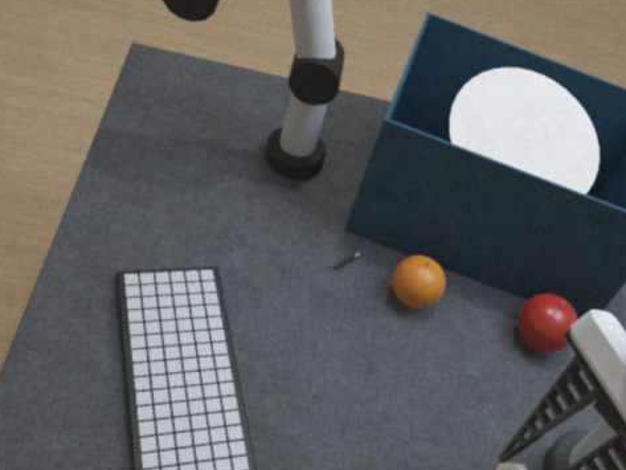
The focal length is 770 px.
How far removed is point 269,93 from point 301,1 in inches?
13.52

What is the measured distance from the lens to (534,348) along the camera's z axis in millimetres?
1076

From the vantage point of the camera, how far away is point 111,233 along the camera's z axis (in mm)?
1059

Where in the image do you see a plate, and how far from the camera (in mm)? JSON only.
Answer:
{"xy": [527, 126], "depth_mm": 1138}

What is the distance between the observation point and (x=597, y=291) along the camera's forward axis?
42.59 inches

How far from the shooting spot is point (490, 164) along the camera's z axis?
98.8 cm

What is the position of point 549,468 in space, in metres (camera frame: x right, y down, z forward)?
(0.292, 0.287, 0.925)

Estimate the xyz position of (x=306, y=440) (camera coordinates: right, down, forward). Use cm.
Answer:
(-0.7, 24.3, 91.3)

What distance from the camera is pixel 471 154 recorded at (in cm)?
98.6

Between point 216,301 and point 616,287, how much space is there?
22.05 inches

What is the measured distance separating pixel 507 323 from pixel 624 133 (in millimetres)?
396

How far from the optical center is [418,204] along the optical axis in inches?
42.18

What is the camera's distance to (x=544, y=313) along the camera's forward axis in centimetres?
103.0

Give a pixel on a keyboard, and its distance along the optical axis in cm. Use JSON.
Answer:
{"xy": [185, 411], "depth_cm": 88.9}

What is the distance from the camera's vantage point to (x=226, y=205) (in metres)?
1.136
